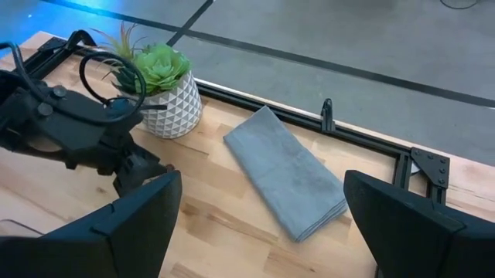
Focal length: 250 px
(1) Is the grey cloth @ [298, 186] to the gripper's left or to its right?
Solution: Right.
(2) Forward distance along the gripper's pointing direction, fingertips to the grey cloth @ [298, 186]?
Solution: About 287 millimetres.
